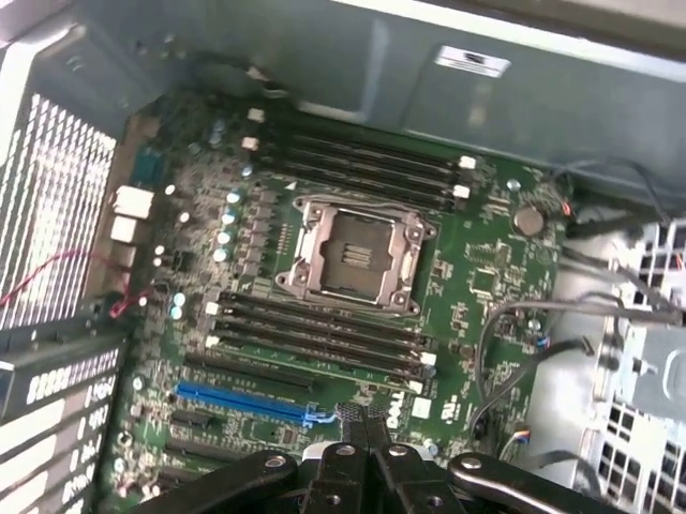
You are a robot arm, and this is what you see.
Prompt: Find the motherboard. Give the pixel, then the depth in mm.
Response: [354, 311], 296mm

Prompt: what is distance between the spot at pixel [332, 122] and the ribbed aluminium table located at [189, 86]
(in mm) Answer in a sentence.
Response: I don't see the ribbed aluminium table anywhere in the frame.

